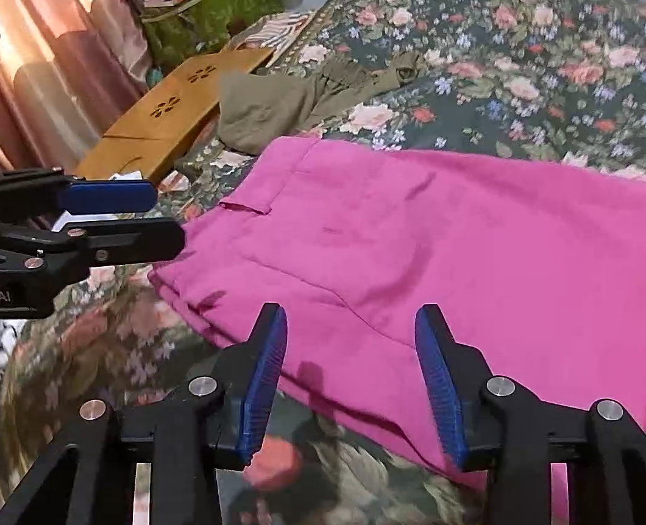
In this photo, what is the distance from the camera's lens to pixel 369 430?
145mm

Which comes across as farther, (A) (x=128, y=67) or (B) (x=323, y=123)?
(A) (x=128, y=67)

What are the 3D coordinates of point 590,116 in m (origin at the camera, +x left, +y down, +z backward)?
(-0.297, -0.156, -0.316)

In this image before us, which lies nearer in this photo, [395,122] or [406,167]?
[406,167]

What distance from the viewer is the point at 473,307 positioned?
197 millimetres

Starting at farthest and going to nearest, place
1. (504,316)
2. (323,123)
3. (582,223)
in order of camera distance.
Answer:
1. (323,123)
2. (582,223)
3. (504,316)

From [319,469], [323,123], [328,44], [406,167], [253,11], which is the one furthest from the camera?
[253,11]

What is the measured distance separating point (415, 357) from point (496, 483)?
4.62 inches

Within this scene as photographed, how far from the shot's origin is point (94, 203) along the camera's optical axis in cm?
17.7

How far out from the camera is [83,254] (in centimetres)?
11.8

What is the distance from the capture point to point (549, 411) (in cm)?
6.9

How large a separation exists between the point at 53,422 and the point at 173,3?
1.663m

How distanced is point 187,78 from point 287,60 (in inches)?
14.13

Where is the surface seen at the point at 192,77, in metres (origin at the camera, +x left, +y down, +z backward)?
(0.329, -0.446, -0.809)

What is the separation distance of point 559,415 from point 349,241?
0.179 m

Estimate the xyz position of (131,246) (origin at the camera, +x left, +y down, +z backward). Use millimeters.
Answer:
(74, -5, -133)

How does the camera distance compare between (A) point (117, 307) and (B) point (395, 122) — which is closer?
(A) point (117, 307)

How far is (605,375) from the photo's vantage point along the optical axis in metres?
0.154

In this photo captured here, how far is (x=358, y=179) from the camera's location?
0.282 metres

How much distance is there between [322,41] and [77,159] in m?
1.370

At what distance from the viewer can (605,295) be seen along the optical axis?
18.3 cm

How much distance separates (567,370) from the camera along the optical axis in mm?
162

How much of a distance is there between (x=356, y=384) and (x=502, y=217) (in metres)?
0.162
